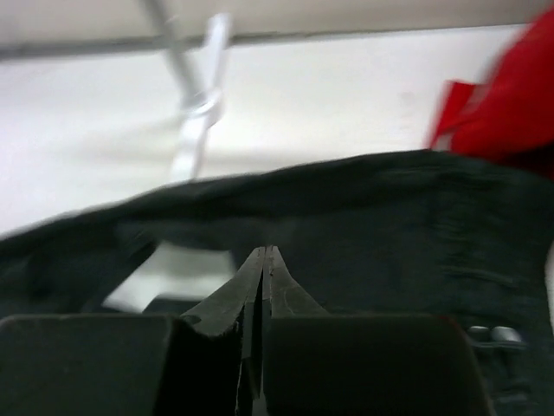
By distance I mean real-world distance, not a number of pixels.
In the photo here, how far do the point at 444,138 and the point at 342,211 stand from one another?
0.148m

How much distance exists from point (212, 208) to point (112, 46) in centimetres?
46.4

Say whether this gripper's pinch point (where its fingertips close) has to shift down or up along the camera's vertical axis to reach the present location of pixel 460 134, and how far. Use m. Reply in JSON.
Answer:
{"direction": "up", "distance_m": 0.096}

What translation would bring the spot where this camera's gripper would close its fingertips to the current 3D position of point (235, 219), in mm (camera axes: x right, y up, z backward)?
(-42, 9, -223)

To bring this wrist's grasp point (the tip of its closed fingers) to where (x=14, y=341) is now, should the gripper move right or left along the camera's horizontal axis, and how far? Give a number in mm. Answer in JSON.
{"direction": "left", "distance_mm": 20}

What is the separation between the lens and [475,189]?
0.339 meters

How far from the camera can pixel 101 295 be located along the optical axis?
0.386m

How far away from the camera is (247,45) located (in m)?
0.554

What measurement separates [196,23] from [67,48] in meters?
0.278

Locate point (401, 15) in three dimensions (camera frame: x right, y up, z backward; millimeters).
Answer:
(187, 297, -516)

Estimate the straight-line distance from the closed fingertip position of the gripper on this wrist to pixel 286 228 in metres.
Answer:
0.216

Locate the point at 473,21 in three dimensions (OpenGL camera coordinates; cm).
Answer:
(28.8, 27.9, -49.8)

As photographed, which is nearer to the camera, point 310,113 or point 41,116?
point 310,113

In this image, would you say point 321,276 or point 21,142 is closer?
point 321,276

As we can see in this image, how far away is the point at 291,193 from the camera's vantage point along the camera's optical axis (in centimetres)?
37.7

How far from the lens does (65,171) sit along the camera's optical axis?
498 millimetres

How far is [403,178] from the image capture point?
35.8cm

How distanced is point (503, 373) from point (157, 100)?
54.5 cm

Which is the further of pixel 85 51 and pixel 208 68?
pixel 85 51

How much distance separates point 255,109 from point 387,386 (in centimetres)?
48.2

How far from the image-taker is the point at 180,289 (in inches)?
14.88

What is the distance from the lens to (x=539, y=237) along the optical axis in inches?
12.34

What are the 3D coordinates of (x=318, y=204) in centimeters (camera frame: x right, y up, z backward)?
(4.3, 0.6, -37.4)

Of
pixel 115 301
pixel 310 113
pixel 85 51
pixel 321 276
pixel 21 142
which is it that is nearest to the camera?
pixel 321 276

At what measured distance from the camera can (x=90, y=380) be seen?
3.0 centimetres

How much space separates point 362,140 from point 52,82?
1.842 feet

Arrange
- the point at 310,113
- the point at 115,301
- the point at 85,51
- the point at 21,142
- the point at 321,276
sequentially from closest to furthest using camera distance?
the point at 321,276, the point at 115,301, the point at 310,113, the point at 21,142, the point at 85,51
